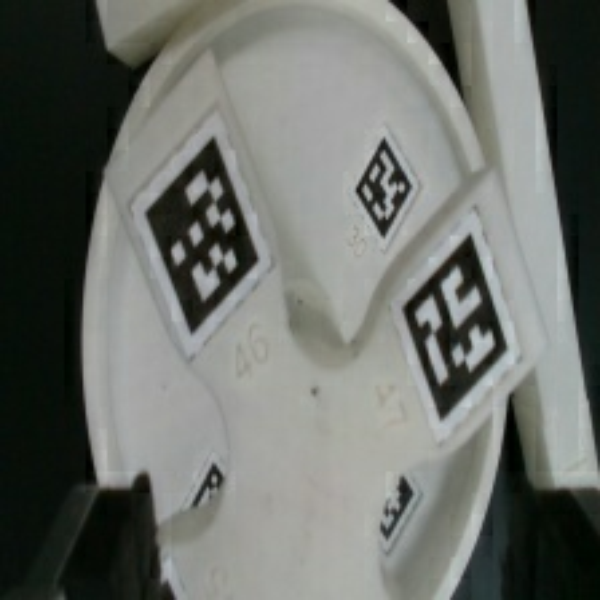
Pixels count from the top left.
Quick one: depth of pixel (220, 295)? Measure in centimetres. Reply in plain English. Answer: From the viewpoint of this photo, pixel (220, 295) is 10.4 cm away.
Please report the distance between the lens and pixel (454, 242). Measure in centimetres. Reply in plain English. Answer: From the viewpoint of this photo, pixel (454, 242) is 10.4 cm away.
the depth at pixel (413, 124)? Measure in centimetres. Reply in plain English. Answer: Relative to the camera, pixel (413, 124) sits at a depth of 20.4 cm.
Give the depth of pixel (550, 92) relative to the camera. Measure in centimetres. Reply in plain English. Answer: The camera is separated from pixel (550, 92) by 20.8 cm.
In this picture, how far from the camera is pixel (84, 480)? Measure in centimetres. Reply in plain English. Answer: The camera sees pixel (84, 480) at a depth of 21.8 cm.
